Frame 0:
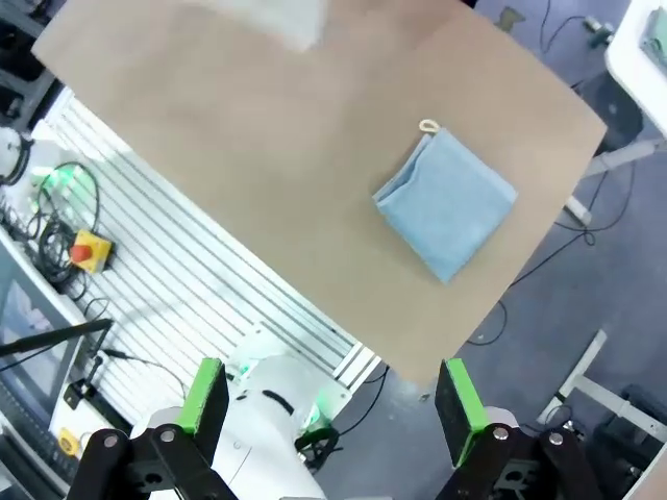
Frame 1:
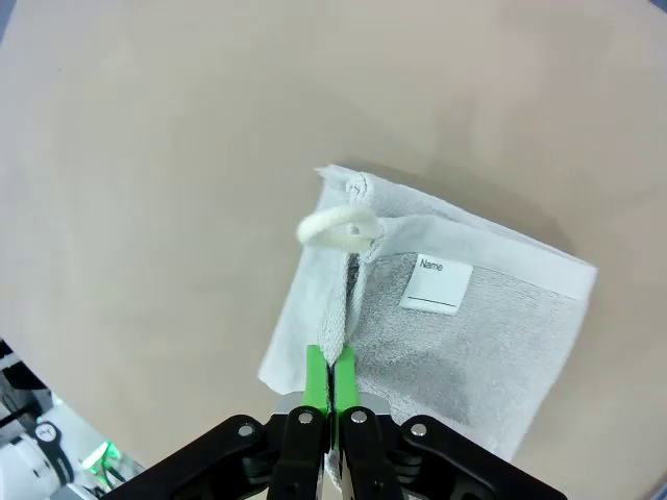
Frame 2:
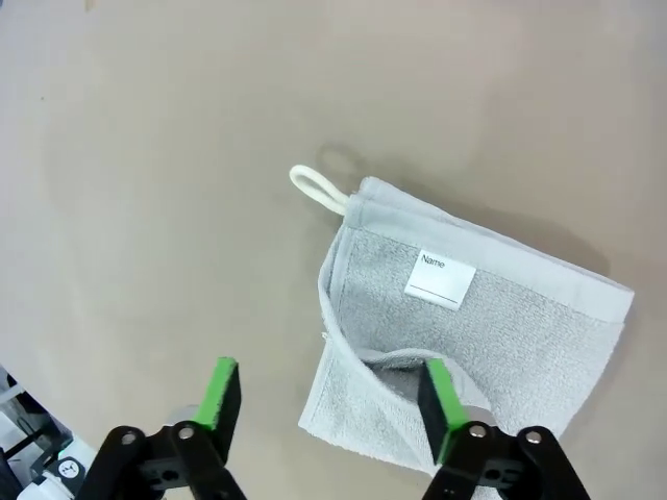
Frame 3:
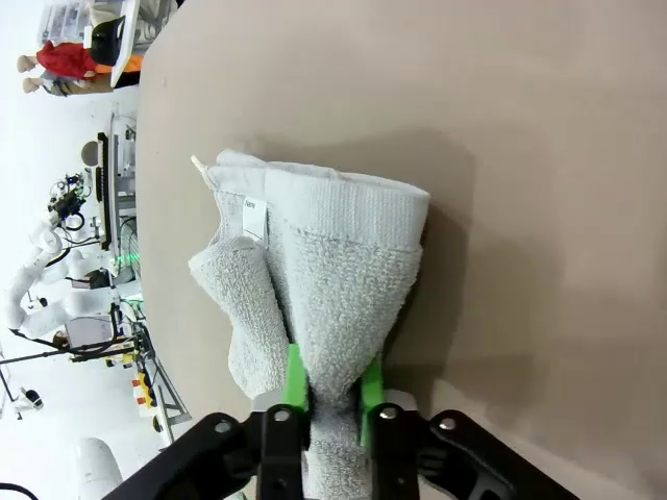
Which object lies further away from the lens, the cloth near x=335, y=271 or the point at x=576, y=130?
the cloth near x=335, y=271
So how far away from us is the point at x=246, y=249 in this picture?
17.9 cm
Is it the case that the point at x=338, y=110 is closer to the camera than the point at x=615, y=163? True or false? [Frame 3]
false
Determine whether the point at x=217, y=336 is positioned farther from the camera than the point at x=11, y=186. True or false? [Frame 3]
false
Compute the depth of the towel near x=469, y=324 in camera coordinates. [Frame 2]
19.0 cm
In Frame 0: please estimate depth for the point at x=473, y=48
56.5 cm
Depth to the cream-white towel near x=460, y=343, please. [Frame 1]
20.5 cm
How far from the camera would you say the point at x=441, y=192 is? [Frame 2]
19.7 cm
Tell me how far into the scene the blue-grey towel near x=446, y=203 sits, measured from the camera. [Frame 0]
55.3 cm
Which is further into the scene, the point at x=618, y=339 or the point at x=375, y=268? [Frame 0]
the point at x=618, y=339
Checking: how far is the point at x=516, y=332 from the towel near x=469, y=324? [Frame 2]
2.6 cm
